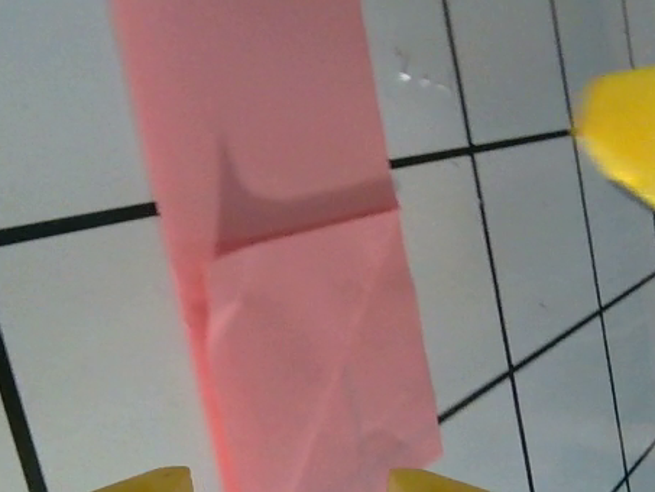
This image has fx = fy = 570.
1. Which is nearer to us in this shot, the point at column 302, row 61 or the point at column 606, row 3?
the point at column 302, row 61
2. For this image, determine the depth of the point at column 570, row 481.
29.1 cm
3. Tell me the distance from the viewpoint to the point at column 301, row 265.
18.2 cm
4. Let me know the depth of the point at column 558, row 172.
30.8 cm
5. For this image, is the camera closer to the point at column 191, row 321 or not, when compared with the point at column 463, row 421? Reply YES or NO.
YES
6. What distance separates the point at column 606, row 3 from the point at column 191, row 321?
34.1 cm
